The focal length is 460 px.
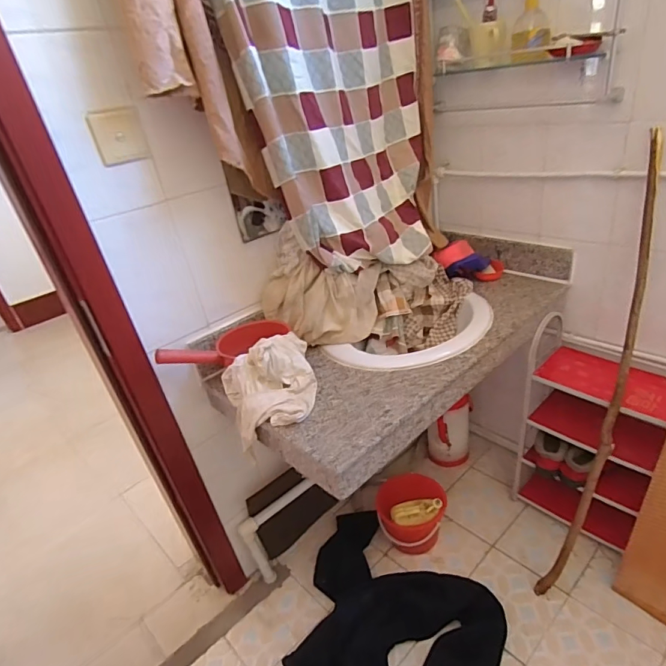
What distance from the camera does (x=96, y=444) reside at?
7.137ft

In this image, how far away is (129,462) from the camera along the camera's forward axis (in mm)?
1996

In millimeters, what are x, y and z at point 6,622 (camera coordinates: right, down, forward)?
(-1012, 907, 1467)

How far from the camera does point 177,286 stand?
1077mm

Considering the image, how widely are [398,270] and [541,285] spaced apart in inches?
17.86

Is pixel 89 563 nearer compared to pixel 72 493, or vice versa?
pixel 89 563

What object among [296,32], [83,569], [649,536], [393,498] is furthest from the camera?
[83,569]

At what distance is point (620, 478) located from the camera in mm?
1155

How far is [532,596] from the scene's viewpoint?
4.050ft

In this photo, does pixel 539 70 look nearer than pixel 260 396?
No

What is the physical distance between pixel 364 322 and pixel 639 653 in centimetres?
109.7

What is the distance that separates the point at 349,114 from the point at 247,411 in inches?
28.27

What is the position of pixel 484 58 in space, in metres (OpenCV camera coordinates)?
(0.383, -0.684, 1.183)

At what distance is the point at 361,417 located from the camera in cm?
93.1

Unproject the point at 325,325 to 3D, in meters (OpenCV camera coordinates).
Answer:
(-0.016, -0.015, 1.167)

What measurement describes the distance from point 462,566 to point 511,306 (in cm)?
79.9

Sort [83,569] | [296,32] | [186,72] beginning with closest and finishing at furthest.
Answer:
[186,72] → [296,32] → [83,569]

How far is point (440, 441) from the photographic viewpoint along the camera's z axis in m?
1.662

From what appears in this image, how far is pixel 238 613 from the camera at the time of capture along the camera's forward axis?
1375mm

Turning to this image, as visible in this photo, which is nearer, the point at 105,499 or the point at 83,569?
the point at 83,569

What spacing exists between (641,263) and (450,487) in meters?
0.928

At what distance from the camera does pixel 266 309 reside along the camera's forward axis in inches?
46.87

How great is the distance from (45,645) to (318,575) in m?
0.827
